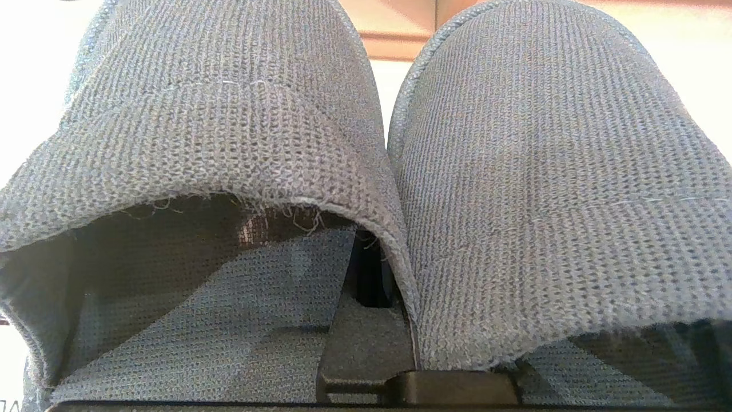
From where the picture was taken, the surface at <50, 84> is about 0.605 m away.
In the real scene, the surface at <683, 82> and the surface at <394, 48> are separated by 0.485 m, point to point.
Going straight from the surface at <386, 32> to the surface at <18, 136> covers 0.623 m.
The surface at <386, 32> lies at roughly 0.537 m from the camera.
